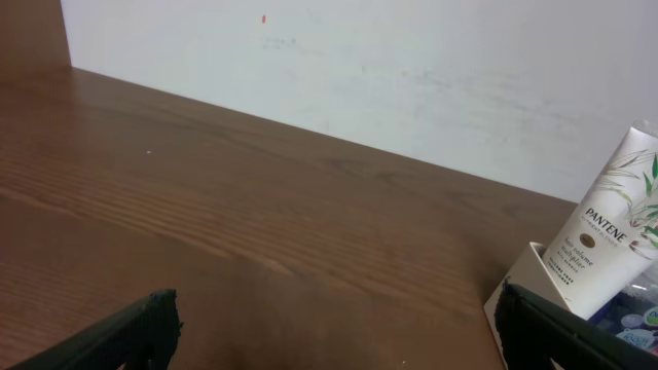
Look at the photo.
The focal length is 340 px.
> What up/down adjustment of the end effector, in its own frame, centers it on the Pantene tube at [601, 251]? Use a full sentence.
The TCP, moving up or down in the tool frame to center on the Pantene tube at [601, 251], needs to go 2.7 inches down.
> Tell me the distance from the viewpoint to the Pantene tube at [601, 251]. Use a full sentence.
The camera is separated from the Pantene tube at [601, 251] by 9.0 inches.
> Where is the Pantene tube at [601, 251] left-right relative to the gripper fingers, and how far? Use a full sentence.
The side-to-side move that centers the gripper on the Pantene tube at [601, 251] is 7.4 inches to the right.
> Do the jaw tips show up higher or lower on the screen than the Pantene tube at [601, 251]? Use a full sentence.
The jaw tips are lower in the frame.
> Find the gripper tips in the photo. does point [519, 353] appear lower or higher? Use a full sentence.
Point [519, 353] is lower in the photo.
